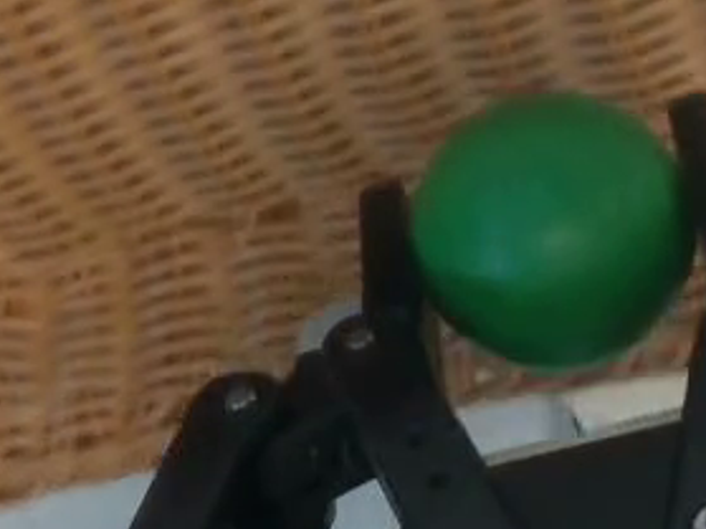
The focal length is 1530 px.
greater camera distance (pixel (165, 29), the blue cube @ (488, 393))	not visible
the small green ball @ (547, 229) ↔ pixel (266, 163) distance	18 cm
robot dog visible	no
